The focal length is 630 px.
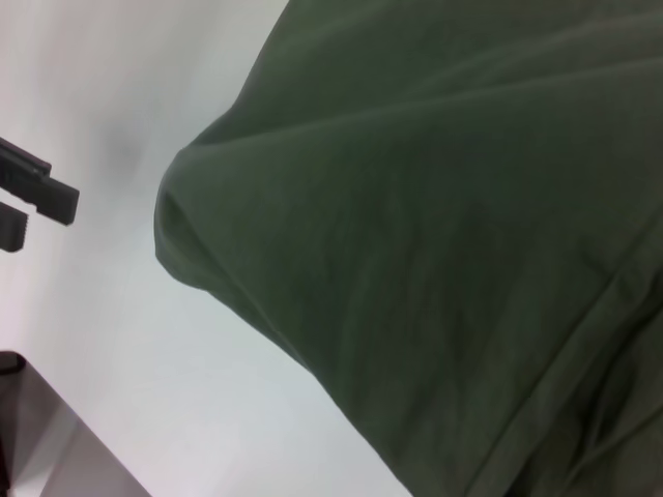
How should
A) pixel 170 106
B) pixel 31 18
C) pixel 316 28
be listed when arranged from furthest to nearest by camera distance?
1. pixel 31 18
2. pixel 170 106
3. pixel 316 28

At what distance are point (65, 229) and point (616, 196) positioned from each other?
344 millimetres

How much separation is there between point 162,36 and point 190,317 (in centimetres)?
17.8

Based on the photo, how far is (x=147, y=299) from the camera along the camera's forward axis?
375mm

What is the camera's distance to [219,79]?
1.195 ft

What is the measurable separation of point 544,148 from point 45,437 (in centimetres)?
70.4

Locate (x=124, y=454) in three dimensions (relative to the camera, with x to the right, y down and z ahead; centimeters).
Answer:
(-12.5, 11.9, 37.0)

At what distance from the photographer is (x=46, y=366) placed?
0.419m

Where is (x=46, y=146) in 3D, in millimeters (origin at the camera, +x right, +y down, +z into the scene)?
(-207, -74, 449)

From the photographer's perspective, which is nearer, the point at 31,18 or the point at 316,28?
the point at 316,28

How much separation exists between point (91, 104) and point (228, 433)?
9.53 inches

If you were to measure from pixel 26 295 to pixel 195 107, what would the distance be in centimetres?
19.0

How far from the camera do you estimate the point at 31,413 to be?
2.509ft

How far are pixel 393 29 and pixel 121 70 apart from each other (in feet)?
0.662

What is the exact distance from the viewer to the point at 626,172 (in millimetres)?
236

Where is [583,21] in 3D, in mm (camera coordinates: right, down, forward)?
(99, -92, 255)

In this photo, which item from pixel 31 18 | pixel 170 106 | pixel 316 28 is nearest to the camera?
pixel 316 28

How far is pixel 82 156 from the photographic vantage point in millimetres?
425

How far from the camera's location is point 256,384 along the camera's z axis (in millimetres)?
325

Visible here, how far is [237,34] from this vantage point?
0.360 metres

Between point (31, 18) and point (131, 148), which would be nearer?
point (131, 148)

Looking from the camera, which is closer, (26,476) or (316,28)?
(316,28)

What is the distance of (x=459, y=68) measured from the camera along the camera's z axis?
11.03 inches
